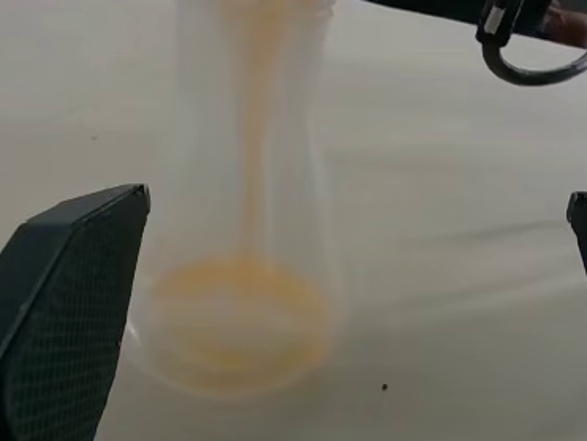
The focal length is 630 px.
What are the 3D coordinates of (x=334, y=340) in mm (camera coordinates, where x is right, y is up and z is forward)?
(16, -45, 241)

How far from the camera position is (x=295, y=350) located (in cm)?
23.3

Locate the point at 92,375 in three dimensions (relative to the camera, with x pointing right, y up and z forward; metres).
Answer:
(-0.025, -0.019, 0.079)

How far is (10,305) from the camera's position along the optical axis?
0.065m

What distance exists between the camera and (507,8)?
187mm

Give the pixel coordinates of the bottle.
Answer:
(231, 248)

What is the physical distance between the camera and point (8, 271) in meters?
0.070

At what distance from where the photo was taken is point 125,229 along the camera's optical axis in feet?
0.302

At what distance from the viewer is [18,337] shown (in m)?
0.062

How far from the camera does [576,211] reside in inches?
3.87

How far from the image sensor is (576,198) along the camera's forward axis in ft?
0.323
